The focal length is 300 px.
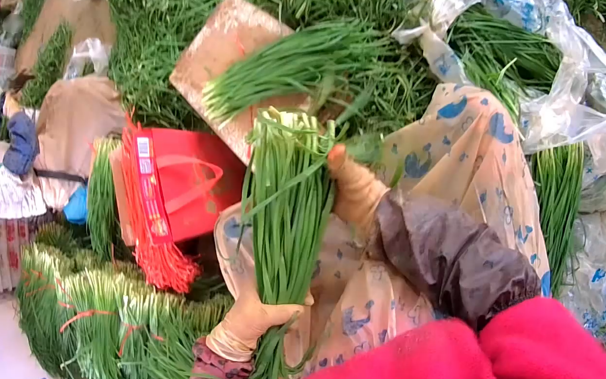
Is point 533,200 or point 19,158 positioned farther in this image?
point 19,158

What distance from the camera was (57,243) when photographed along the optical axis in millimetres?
1032

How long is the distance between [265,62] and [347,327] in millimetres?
554

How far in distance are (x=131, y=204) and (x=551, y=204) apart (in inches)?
38.87

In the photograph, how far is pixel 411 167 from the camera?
462 mm

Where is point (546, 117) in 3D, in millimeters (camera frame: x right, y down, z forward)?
(534, -153, 473)

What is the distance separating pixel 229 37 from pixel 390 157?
1.726 ft

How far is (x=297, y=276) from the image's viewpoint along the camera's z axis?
37.2 cm

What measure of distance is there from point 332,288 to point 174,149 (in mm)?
498

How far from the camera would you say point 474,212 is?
36.6 centimetres

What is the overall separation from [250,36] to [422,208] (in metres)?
0.60

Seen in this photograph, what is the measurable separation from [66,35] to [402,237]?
264.2 centimetres

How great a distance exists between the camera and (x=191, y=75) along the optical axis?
75.3 centimetres

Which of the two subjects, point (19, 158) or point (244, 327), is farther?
point (19, 158)

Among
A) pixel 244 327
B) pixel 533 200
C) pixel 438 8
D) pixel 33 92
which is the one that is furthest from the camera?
pixel 33 92

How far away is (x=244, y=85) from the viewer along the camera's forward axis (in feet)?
2.12

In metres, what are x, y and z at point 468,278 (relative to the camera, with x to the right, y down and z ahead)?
(0.176, 0.093, 0.271)

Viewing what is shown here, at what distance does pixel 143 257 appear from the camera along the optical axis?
641 millimetres

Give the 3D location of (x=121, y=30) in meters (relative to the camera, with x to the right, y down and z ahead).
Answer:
(-0.882, -0.794, 1.121)

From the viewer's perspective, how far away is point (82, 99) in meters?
0.90

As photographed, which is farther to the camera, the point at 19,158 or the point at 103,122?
the point at 103,122

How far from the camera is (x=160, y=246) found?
627 mm

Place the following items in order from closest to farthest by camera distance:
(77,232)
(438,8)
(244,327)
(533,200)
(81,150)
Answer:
1. (244,327)
2. (533,200)
3. (438,8)
4. (81,150)
5. (77,232)
